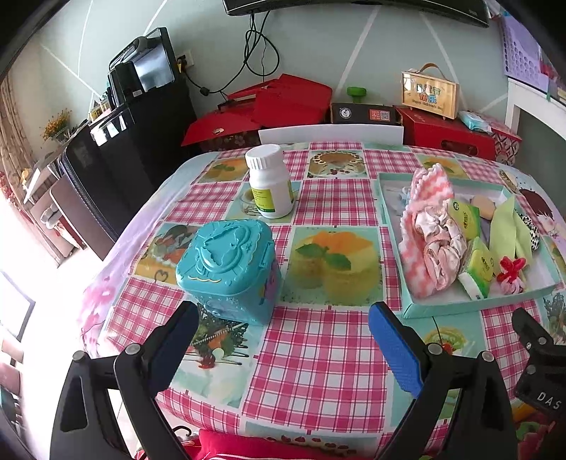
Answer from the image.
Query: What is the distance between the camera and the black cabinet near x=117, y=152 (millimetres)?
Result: 624 mm
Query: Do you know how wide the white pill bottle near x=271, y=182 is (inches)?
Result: 2.2 in
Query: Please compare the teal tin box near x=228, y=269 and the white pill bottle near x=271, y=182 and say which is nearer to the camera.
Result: the teal tin box
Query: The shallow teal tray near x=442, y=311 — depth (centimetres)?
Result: 16.6 cm
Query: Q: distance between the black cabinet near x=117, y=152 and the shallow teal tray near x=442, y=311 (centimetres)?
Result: 103.2 cm
